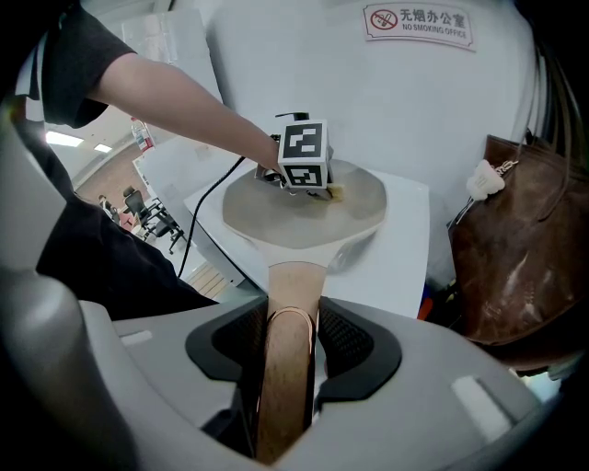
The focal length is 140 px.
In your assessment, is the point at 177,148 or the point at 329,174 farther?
the point at 177,148

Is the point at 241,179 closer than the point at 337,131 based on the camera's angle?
Yes

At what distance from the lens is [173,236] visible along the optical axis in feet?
6.06

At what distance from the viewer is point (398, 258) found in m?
0.18

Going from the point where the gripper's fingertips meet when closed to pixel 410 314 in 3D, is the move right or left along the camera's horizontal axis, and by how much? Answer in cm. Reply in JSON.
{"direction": "right", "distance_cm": 14.8}

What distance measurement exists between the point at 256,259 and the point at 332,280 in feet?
0.39

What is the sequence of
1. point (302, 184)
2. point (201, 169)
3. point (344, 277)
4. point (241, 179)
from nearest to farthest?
point (344, 277) → point (302, 184) → point (241, 179) → point (201, 169)

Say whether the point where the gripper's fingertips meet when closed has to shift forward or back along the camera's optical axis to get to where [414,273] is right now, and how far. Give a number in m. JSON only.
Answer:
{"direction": "forward", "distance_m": 0.047}

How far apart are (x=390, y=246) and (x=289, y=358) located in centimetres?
20.4

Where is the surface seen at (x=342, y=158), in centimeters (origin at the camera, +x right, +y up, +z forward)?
(16.0, 23.5, 41.3)

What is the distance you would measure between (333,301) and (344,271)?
9.9 cm

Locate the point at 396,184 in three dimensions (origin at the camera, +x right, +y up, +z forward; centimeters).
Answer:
(26.0, 11.6, 29.8)

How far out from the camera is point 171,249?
5.600ft

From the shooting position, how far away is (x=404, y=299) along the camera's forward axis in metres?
0.14

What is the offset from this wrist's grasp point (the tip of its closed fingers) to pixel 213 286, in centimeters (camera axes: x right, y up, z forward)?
(-75.8, -48.7, 105.8)

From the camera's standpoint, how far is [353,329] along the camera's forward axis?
0.06 meters

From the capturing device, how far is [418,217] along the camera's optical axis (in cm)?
21.6

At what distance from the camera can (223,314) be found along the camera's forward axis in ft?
0.23

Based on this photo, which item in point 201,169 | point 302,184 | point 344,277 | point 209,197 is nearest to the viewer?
point 344,277

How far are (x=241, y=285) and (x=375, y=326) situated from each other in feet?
4.03

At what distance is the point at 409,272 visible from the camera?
158 mm

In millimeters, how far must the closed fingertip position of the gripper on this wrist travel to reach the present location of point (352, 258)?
129

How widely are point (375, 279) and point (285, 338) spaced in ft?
0.47

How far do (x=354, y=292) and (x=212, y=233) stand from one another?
11.62 inches

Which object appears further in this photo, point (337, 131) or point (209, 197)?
point (209, 197)

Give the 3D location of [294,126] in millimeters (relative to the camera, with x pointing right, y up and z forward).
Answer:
(1, 145, 167)

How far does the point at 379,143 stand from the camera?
12.28 inches
